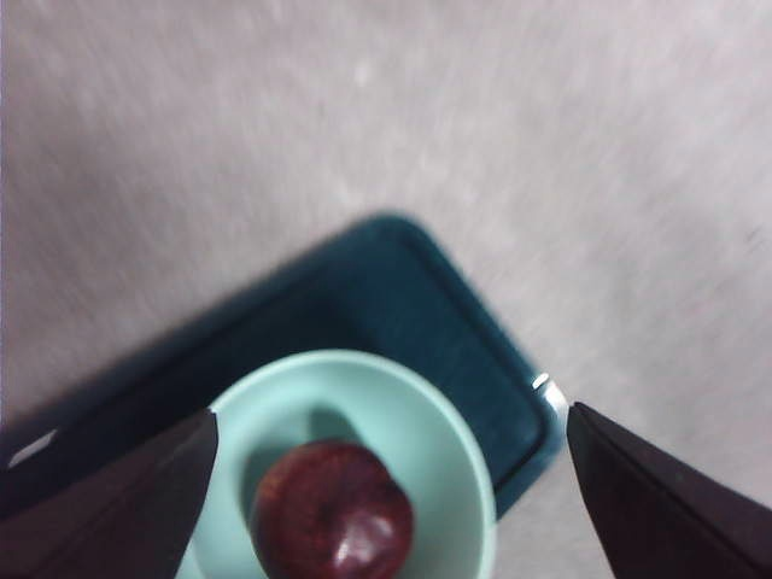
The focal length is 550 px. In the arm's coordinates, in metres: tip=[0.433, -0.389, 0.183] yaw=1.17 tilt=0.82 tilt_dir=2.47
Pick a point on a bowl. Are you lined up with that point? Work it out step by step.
Bowl: at (458, 448)
Going straight down, the gripper lands at: (329, 469)
Gap right in the image ~ 0.056 m
Gap up in the image ~ 0.011 m
Image right, in the arm's axes = (cos(yaw), sin(yaw)) = (cos(1.17), sin(1.17)) = (0.390, 0.921)
Image up, in the arm's axes = (-sin(yaw), cos(yaw)) = (-0.921, 0.390)
Move = gap right * image right + gap up * image up = 0.056 * (0.390, 0.921) + 0.011 * (-0.921, 0.390) = (0.012, 0.056) m
Target = tip + move = (0.433, -0.389) + (0.012, 0.056) = (0.445, -0.333) m
Length of the move = sqrt(0.012**2 + 0.056**2) = 0.057 m
Lined up (within 0.02 m)? 0.057 >= 0.02, so no
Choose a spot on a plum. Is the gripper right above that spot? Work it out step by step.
Plum: at (332, 510)
Going straight down, the gripper lands at: (329, 469)
Gap right in the image ~ 0.002 m
Gap up in the image ~ -0.014 m
Image right, in the arm's axes = (cos(yaw), sin(yaw)) = (cos(1.17), sin(1.17)) = (0.390, 0.921)
Image up, in the arm's axes = (-sin(yaw), cos(yaw)) = (-0.921, 0.390)
Move = gap right * image right + gap up * image up = 0.002 * (0.390, 0.921) + (-0.014) * (-0.921, 0.390) = (0.014, -0.004) m
Target = tip + move = (0.433, -0.389) + (0.014, -0.004) = (0.447, -0.393) m
Length of the move = sqrt(0.014**2 + (-0.004)**2) = 0.015 m
Lined up (within 0.02 m)? 0.015 < 0.02, so yes
